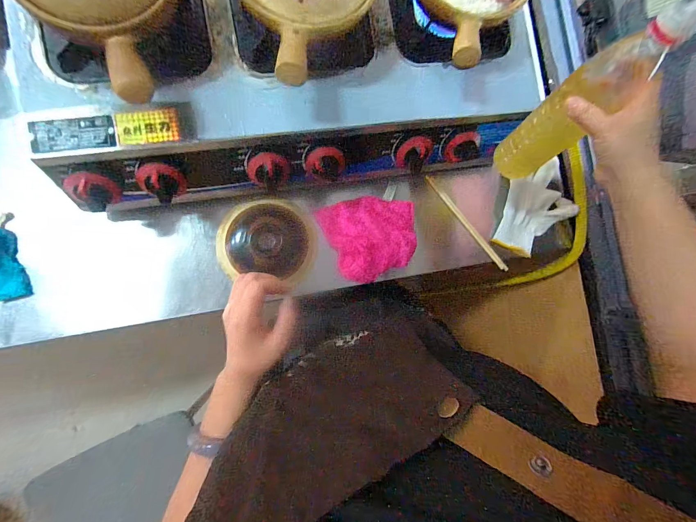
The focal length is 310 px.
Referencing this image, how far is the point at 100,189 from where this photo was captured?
40.0cm

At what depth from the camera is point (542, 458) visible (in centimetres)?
17.0

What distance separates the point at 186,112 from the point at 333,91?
0.192 m

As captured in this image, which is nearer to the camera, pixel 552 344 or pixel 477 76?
pixel 477 76

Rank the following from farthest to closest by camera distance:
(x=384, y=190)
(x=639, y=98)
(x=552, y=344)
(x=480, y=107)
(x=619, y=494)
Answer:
1. (x=552, y=344)
2. (x=384, y=190)
3. (x=480, y=107)
4. (x=639, y=98)
5. (x=619, y=494)

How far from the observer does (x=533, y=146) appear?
0.419m

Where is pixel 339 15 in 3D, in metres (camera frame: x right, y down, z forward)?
(-0.010, -0.280, 0.357)

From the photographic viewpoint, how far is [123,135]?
0.380 meters

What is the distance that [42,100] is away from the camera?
1.198 ft

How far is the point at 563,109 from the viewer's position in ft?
1.211

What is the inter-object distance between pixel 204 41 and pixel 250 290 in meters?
0.327

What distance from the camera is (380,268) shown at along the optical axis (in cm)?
53.4

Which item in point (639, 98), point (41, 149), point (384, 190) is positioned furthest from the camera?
point (384, 190)

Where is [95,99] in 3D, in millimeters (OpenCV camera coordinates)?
(-305, -195, 380)

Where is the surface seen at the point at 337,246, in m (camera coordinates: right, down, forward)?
(-0.017, -0.024, 0.522)

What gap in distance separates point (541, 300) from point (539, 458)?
25.16 inches

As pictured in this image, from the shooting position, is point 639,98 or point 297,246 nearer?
point 639,98

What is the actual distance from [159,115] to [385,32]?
331 mm

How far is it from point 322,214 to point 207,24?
29.4cm

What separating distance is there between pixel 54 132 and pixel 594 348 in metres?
0.933

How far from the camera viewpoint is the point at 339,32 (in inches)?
14.49

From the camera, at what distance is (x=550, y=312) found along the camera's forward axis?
2.295ft
